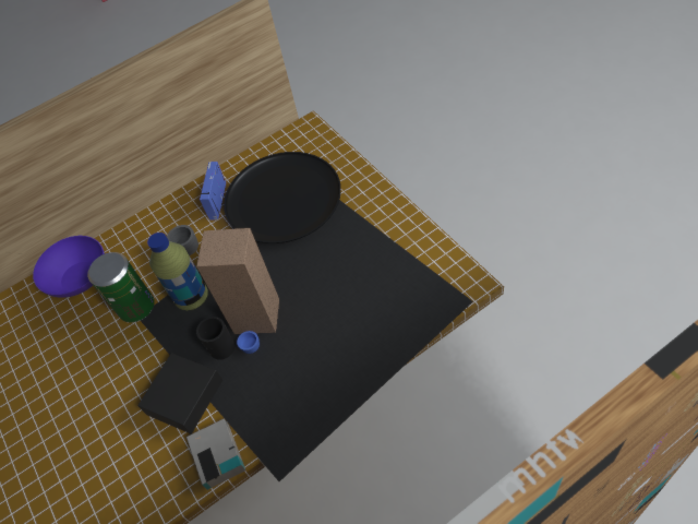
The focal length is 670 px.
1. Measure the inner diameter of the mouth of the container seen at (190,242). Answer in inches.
approximately 1.6 inches
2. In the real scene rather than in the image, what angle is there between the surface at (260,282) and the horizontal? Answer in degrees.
approximately 90°
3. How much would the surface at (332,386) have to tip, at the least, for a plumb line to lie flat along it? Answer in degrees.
approximately 90°
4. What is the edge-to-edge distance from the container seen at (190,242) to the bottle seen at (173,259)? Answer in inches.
approximately 2.2 inches
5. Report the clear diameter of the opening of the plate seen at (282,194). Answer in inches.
approximately 8.5 inches
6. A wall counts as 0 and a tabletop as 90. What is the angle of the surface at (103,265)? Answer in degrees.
approximately 90°
